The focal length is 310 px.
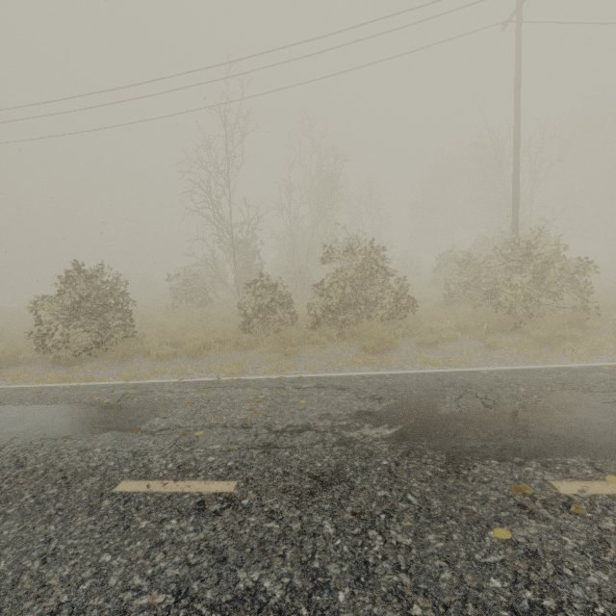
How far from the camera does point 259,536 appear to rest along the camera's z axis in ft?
9.68

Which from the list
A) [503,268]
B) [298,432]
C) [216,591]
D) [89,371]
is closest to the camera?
[216,591]

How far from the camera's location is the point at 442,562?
8.44ft

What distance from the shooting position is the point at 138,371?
895 centimetres

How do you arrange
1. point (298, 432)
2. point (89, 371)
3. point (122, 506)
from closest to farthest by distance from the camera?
point (122, 506)
point (298, 432)
point (89, 371)

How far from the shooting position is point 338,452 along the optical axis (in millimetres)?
4090

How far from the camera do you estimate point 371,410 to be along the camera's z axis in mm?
5152

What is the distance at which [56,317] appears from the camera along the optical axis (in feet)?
33.8

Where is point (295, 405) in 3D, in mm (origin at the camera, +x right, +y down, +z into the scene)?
(-217, 1762, 5555)

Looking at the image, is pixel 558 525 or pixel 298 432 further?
pixel 298 432

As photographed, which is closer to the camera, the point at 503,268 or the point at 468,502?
the point at 468,502

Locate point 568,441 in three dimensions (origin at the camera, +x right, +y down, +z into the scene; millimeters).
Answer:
(3335, 1708, 3945)

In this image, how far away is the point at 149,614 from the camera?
2373mm

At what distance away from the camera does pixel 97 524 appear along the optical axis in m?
3.25

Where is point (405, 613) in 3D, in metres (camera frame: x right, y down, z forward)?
(0.71, 2.22, 2.24)

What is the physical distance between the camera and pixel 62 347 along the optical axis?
1055 cm

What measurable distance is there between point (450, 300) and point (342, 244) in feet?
24.3

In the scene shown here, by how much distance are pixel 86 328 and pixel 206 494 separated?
1006 cm

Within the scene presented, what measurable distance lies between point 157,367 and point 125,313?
13.9ft

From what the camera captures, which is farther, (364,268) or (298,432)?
(364,268)

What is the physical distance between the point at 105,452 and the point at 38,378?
19.4 feet

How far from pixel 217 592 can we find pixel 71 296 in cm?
1053
